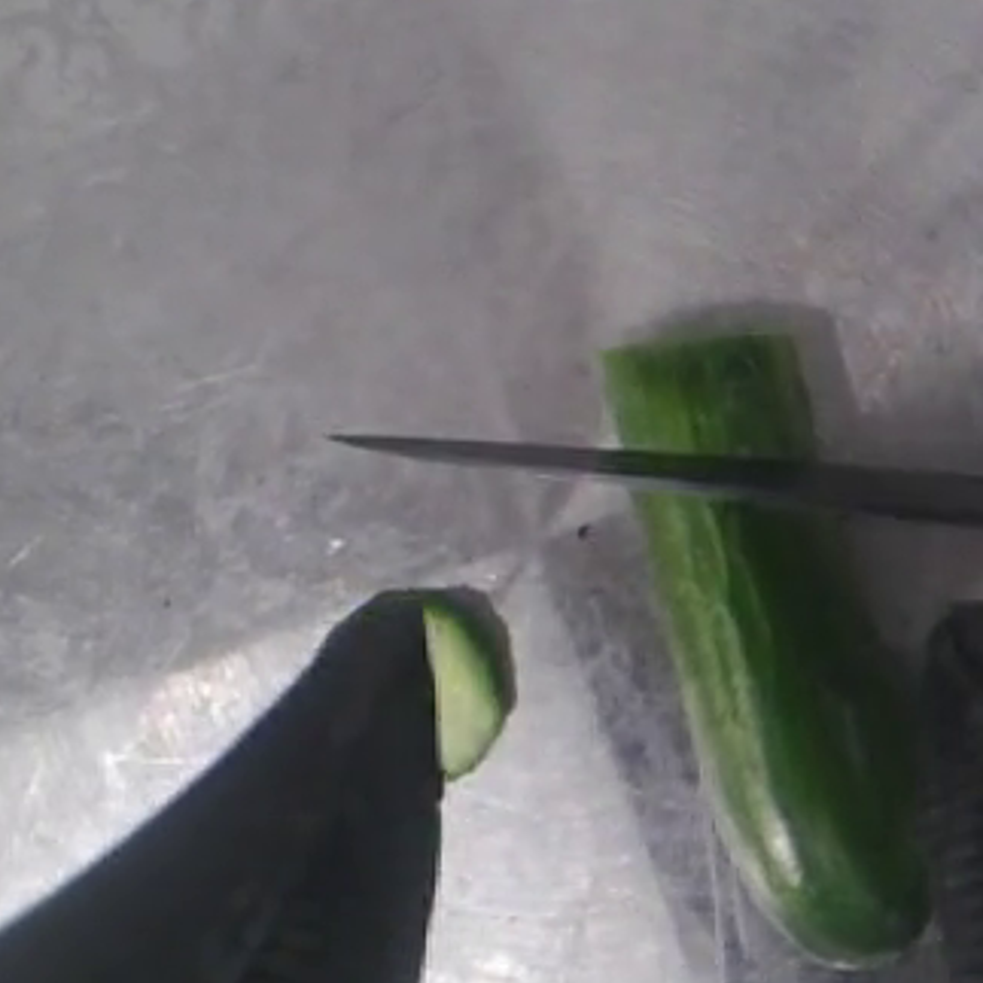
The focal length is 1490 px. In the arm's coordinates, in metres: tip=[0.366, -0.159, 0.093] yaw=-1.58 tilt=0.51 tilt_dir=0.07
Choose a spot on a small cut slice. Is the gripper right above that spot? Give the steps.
Small cut slice: pixel (470, 683)
Going straight down, the gripper lands at: (699, 652)
Error right in the picture ≈ -0.028 m
Error up in the picture ≈ -0.004 m
Picture right, in the arm's axes = (cos(yaw), sin(yaw)) = (cos(-1.58), sin(-1.58)) = (-0.009, -1.000)
Picture up, in the arm's axes = (-sin(yaw), cos(yaw)) = (1.000, -0.009)
Move = error right · picture right + error up · picture up = -0.028 · (-0.009, -1.000) + (-0.004) · (1.000, -0.009) = (-0.004, 0.028) m
New position = tip + move = (0.366, -0.159) + (-0.004, 0.028) = (0.362, -0.131) m
Distance to move = √((-0.004)² + 0.028²) = 0.028 m
Lined up (within 0.02 m)? 0.028 ≥ 0.02, so no
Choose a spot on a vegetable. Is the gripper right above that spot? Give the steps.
Vegetable: pixel (765, 658)
Going straight down, the gripper lands at: (699, 652)
Error right in the picture ≈ 0.008 m
Error up in the picture ≈ 0.000 m
Picture right, in the arm's axes = (cos(yaw), sin(yaw)) = (cos(-1.58), sin(-1.58)) = (-0.009, -1.000)
Picture up, in the arm's axes = (-sin(yaw), cos(yaw)) = (1.000, -0.009)
Move = error right · picture right + error up · picture up = 0.008 · (-0.009, -1.000) + 0.000 · (1.000, -0.009) = (0.000, -0.008) m
New position = tip + move = (0.366, -0.159) + (0.000, -0.008) = (0.366, -0.167) m
Distance to move = √(0.000² + (-0.008)²) = 0.008 m
Lined up (within 0.02 m)? 0.008 < 0.02, so yes
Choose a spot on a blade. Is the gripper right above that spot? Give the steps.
Blade: pixel (972, 506)
Going straight down, the gripper lands at: (699, 652)
Error right in the picture ≈ 0.035 m
Error up in the picture ≈ 0.017 m
Picture right, in the arm's axes = (cos(yaw), sin(yaw)) = (cos(-1.58), sin(-1.58)) = (-0.009, -1.000)
Picture up, in the arm's axes = (-sin(yaw), cos(yaw)) = (1.000, -0.009)
Move = error right · picture right + error up · picture up = 0.035 · (-0.009, -1.000) + 0.017 · (1.000, -0.009) = (0.017, -0.035) m
New position = tip + move = (0.366, -0.159) + (0.017, -0.035) = (0.383, -0.194) m
Distance to move = √(0.017² + (-0.035)²) = 0.039 m
Lined up (within 0.02 m)? 0.039 ≥ 0.02, so no
